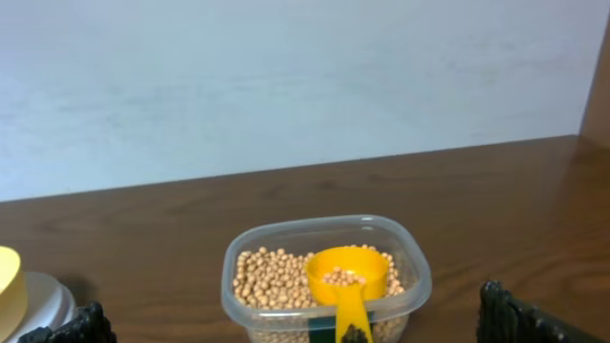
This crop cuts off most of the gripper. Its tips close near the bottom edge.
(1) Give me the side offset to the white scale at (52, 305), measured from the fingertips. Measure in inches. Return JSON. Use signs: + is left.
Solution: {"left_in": 8.3}
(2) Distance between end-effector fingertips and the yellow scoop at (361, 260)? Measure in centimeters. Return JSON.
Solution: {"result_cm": 23.5}
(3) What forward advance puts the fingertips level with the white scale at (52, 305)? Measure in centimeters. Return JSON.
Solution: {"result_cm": 18.9}
